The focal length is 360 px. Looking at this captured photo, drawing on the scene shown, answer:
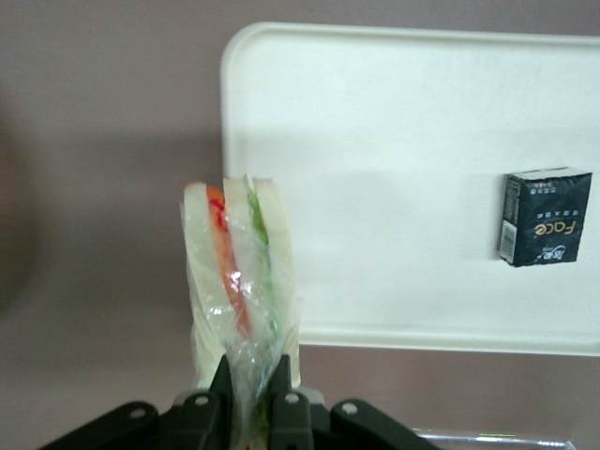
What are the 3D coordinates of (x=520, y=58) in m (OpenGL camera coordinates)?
(0.165, 0.129, -0.273)

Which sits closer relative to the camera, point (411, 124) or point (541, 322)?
point (411, 124)

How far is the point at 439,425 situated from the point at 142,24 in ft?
1.531

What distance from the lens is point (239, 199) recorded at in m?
0.187

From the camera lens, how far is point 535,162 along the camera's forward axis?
0.298 meters

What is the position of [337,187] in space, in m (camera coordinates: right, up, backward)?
(0.030, 0.035, -0.307)

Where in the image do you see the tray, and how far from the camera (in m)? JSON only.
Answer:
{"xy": [394, 112], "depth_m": 0.287}

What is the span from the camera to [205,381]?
152 millimetres

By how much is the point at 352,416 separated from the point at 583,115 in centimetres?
31.1

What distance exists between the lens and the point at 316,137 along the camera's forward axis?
11.55 inches

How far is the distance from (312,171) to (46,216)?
23.8cm

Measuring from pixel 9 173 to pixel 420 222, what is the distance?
1.159 feet

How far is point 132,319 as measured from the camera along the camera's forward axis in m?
0.352

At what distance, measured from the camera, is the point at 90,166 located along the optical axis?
304 millimetres

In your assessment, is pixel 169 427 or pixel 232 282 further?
pixel 232 282

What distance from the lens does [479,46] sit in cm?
27.0

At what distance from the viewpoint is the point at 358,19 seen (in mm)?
266

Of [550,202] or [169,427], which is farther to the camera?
[550,202]
